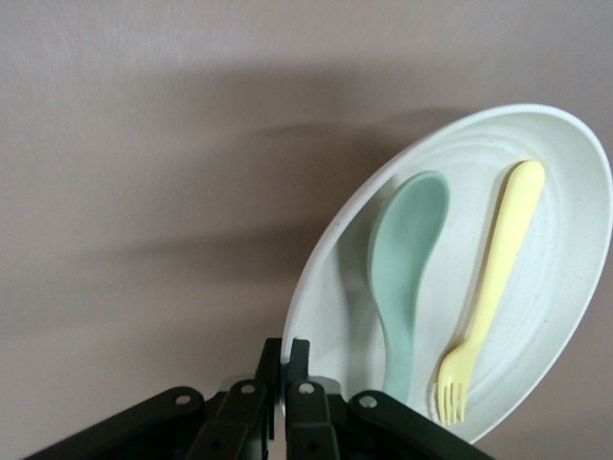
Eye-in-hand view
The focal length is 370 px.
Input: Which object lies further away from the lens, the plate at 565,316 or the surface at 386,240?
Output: the plate at 565,316
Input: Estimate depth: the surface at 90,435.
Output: 9.6 centimeters
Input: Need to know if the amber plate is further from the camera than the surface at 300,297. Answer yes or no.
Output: amber plate not visible
